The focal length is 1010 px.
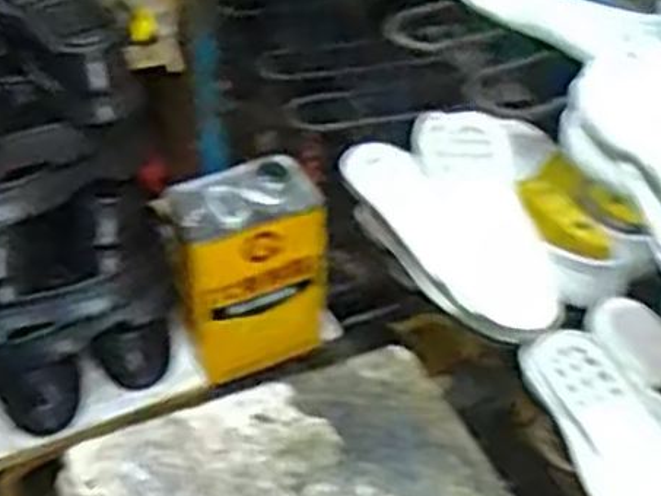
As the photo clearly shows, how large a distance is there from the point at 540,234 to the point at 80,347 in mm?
503

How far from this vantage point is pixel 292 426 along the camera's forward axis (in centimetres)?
91.3

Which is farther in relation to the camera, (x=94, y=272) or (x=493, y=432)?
(x=493, y=432)

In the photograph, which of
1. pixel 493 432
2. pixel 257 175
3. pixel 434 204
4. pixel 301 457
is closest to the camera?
pixel 301 457

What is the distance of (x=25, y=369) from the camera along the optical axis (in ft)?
3.556

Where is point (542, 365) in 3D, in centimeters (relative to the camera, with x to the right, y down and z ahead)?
(18.5, 10.2, 90.3)

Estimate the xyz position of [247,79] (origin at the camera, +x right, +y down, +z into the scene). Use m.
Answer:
(-0.111, -0.225, 1.336)

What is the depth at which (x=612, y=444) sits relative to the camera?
856 millimetres

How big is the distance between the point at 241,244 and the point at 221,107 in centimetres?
31.9

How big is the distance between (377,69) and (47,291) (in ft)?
1.792

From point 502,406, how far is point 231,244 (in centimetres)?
52.3

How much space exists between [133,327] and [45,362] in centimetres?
10.1

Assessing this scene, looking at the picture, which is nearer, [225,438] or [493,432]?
[225,438]

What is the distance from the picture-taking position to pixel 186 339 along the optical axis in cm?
117.2

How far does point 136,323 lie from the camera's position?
44.29 inches

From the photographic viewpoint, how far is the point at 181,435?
94.4 centimetres

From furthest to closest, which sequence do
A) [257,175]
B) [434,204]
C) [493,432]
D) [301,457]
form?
1. [493,432]
2. [257,175]
3. [434,204]
4. [301,457]

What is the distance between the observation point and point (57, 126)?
97.2 cm

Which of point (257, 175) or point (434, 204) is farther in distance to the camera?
point (257, 175)

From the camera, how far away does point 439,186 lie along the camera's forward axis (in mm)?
1018

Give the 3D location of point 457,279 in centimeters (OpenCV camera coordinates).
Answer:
(11.9, 2.9, 95.8)

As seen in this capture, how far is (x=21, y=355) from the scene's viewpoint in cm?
107.9

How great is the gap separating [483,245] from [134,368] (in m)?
0.437
